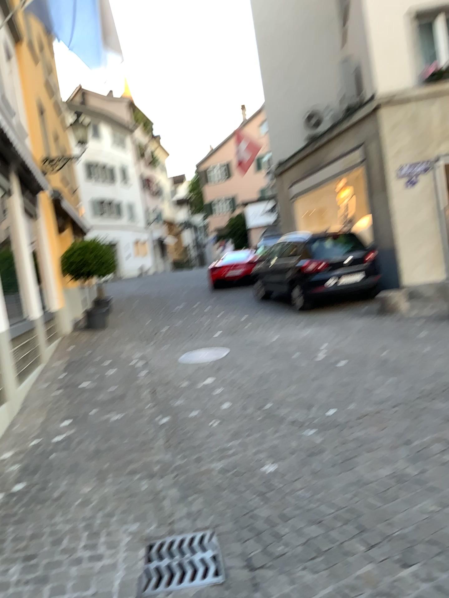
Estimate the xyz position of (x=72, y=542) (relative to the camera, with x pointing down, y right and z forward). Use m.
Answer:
(1.36, -0.82, 2.71)

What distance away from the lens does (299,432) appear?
12.9 ft

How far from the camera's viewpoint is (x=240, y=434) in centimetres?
404

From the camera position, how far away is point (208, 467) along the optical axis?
349cm

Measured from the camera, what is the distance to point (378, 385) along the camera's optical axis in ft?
15.9

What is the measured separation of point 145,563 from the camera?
2484 mm

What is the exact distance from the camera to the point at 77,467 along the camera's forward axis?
12.3 ft

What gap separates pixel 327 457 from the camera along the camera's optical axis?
11.1 ft

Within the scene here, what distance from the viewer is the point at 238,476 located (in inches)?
129

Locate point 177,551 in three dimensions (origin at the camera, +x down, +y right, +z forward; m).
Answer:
(1.33, -0.24, 2.56)

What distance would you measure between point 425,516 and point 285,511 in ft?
2.38

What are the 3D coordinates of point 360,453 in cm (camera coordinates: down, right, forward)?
(110, 94, 340)

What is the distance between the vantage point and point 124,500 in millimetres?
3156

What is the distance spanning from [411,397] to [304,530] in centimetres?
227
